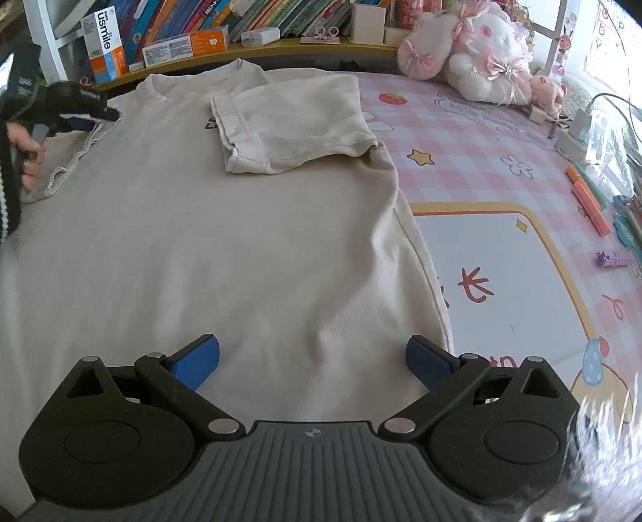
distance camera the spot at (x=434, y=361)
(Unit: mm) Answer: about 103mm
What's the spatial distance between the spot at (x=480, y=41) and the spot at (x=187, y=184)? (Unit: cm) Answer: about 42.8cm
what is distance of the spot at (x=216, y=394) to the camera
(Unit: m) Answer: about 0.137m
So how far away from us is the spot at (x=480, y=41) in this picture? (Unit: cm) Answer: about 28.3cm
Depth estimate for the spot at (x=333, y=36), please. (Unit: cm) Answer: about 39.3cm
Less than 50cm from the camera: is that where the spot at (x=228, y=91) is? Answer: yes
